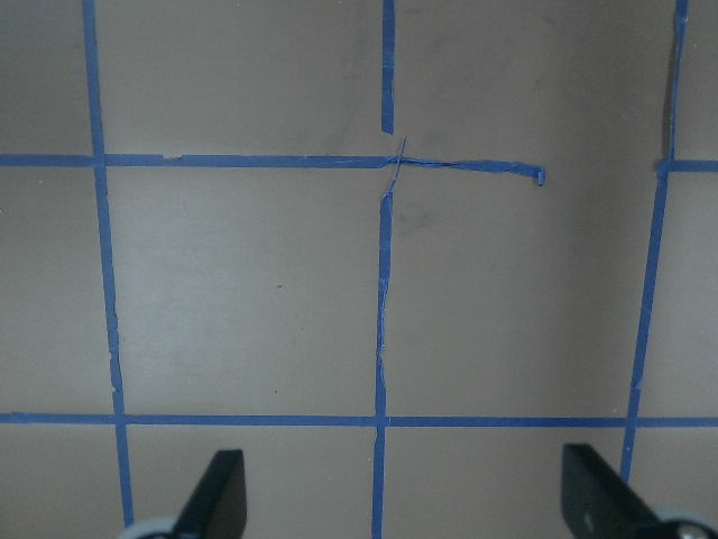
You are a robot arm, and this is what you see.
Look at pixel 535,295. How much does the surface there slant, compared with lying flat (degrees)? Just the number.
0
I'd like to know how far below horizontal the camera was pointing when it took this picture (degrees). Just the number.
78
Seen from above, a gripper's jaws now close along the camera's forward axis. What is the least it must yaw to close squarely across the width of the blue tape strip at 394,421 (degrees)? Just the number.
0
